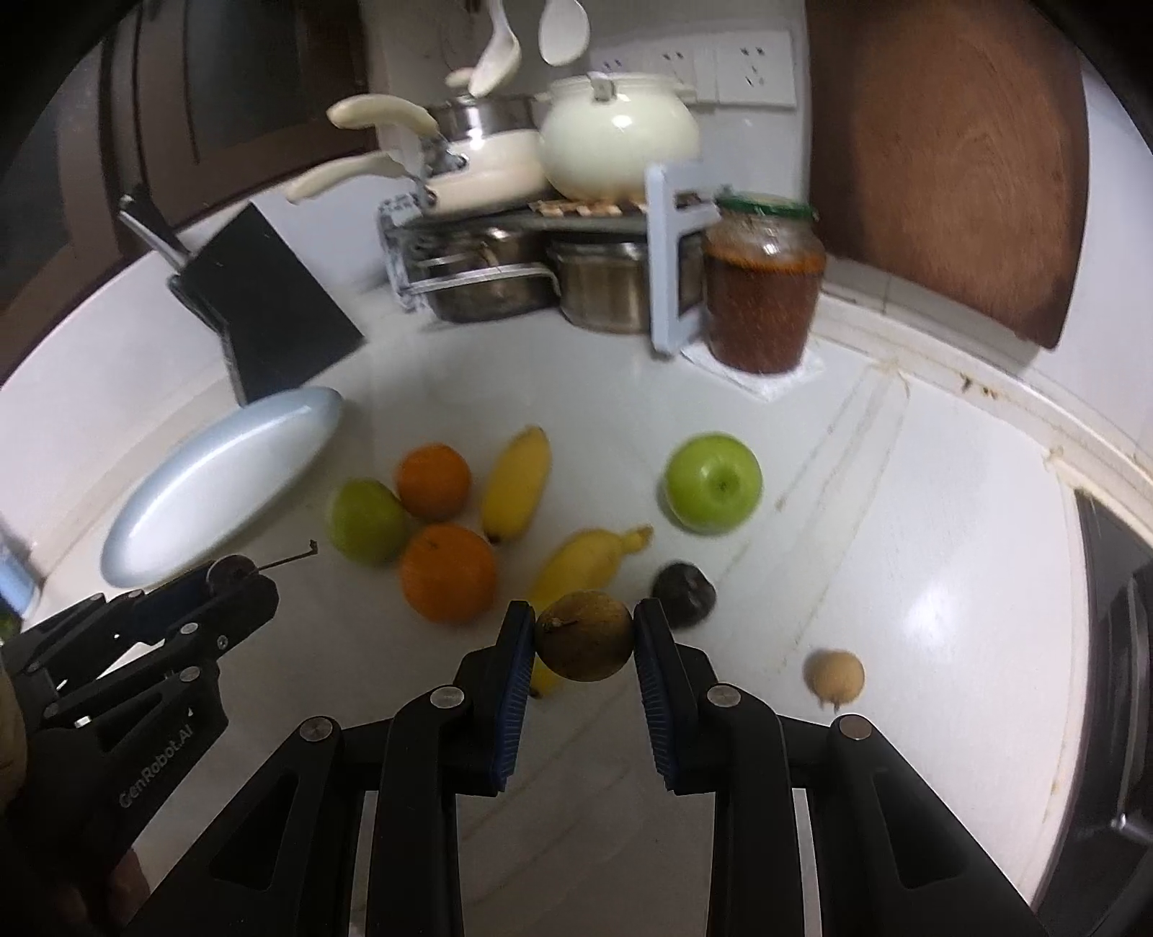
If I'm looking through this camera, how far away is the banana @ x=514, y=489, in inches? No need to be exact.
Roughly 9 inches.
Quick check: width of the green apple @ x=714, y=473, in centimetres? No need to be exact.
About 5 centimetres.
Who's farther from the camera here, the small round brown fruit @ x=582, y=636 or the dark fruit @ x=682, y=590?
Probably the dark fruit.
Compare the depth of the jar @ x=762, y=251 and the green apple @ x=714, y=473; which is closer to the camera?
I'd say the green apple.
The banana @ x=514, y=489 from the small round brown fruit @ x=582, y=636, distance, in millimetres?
Straight line: 139 millimetres.
